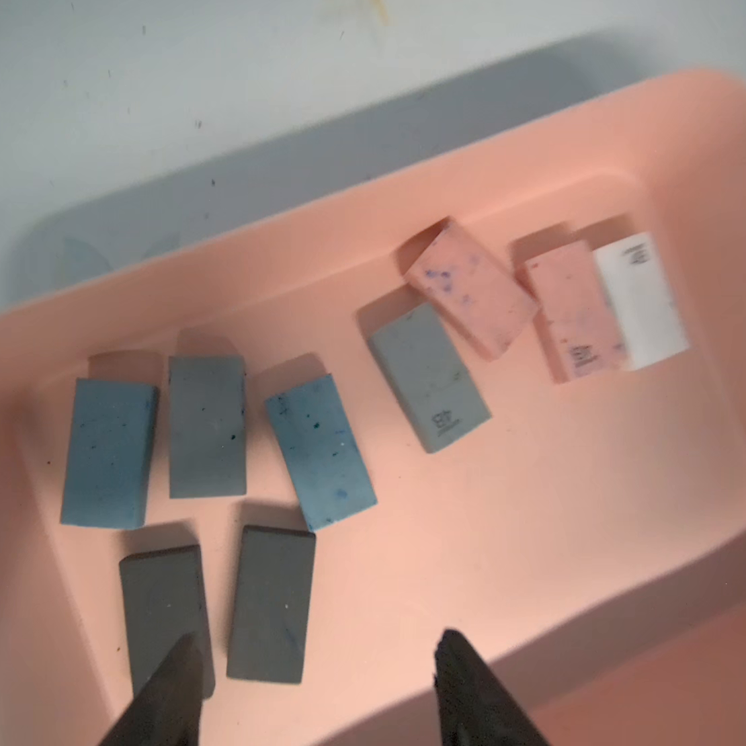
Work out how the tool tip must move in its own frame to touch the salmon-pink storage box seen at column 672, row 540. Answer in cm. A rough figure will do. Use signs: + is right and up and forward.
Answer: [+14, -4, +7]
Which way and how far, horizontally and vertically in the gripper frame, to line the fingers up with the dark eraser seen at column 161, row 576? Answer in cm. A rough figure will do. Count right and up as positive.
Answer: [-5, -3]
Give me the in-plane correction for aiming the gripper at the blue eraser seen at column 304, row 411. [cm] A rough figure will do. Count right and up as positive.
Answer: [-1, +1]
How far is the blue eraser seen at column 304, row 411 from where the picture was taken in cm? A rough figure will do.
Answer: 16
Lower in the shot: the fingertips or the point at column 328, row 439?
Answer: the fingertips
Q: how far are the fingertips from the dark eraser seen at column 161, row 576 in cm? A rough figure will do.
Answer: 7
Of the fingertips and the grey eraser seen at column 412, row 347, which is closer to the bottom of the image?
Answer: the fingertips
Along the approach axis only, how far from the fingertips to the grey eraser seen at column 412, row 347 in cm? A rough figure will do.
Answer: 9
